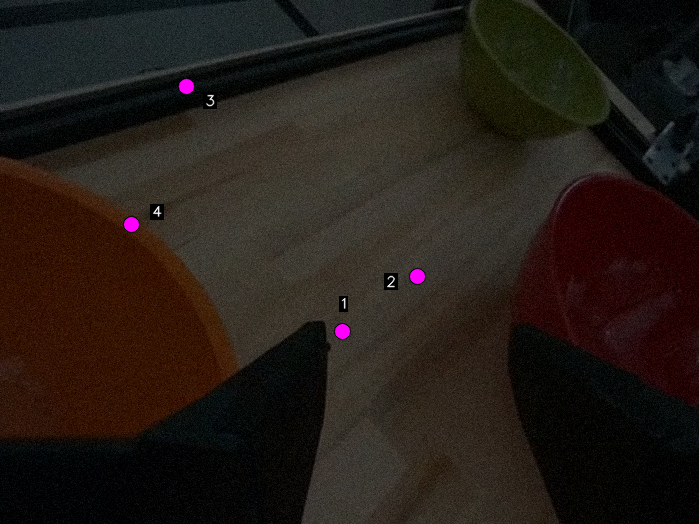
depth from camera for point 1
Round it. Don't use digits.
Thirty-three centimetres
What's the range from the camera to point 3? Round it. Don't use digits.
Thirty-six centimetres
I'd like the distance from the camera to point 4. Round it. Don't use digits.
Twenty-one centimetres
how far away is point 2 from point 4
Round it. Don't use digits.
Twenty-three centimetres
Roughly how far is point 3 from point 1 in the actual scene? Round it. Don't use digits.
Twenty-one centimetres
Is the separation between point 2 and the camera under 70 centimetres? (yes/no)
Yes
